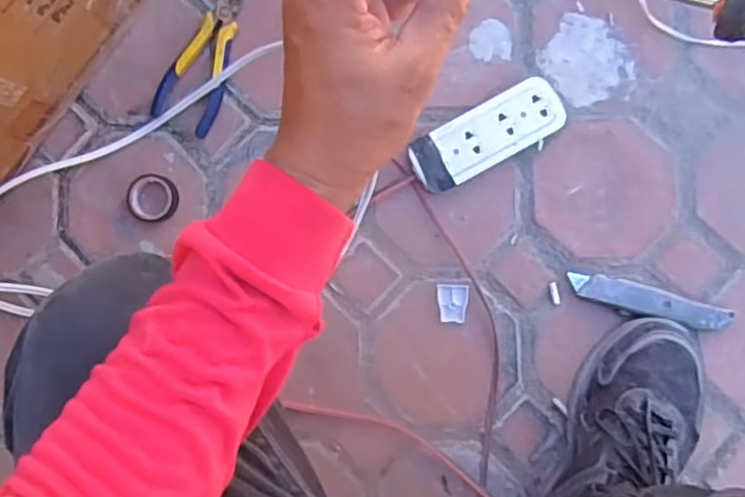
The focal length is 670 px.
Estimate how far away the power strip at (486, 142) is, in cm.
68.0
